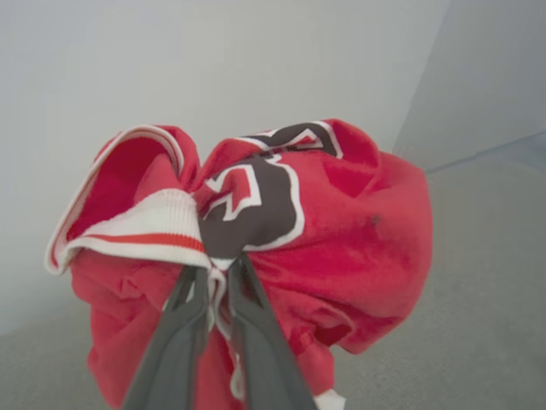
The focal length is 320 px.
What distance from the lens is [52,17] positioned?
0.978 feet

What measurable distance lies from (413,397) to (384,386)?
0.030m

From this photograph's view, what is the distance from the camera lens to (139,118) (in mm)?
416

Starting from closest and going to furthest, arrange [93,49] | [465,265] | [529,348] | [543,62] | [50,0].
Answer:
1. [50,0]
2. [93,49]
3. [529,348]
4. [465,265]
5. [543,62]

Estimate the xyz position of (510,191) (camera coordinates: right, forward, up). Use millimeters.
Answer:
(420, 627, 24)

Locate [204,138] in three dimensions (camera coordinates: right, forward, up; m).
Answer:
(-0.104, 0.489, 0.103)

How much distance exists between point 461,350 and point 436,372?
46mm

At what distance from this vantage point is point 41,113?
0.349 meters

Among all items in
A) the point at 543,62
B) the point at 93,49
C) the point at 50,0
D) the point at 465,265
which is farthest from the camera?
the point at 543,62

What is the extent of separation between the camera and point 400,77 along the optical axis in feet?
2.020

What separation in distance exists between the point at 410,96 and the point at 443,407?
0.533 meters

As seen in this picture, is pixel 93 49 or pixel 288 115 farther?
pixel 288 115

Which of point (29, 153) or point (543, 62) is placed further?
point (543, 62)

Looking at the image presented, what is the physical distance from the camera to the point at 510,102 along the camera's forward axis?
87.8 cm

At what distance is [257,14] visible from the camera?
0.407m

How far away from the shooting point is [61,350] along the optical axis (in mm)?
354

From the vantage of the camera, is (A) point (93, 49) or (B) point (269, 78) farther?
(B) point (269, 78)

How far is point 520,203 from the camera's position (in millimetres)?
606

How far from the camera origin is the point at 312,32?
0.464 m

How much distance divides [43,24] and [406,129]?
679mm

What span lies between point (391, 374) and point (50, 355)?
0.394m

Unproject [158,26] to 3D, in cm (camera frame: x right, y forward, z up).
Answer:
(-13.1, 35.7, 20.8)
